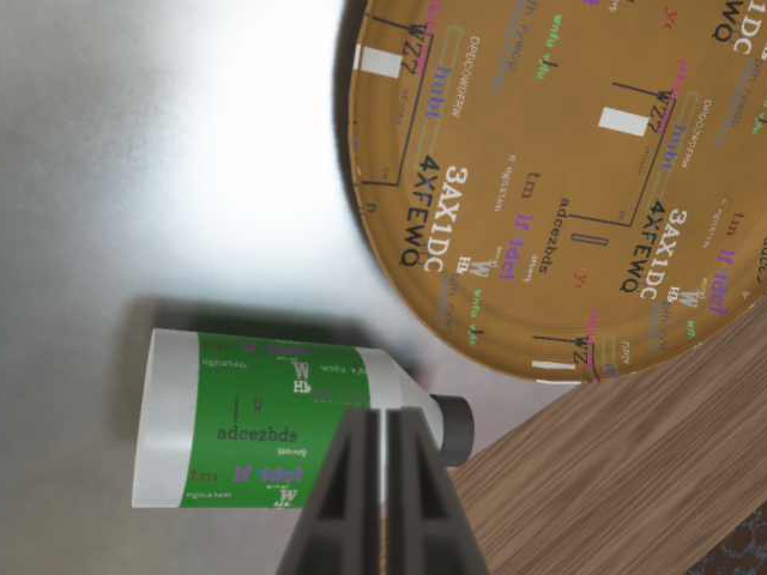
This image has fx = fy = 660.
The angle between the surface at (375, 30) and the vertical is 56 deg.
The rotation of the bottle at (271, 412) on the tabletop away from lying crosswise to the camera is 14 deg.
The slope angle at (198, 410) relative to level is 37 deg.
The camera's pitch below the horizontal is 62 deg.
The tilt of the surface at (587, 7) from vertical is 90 deg.
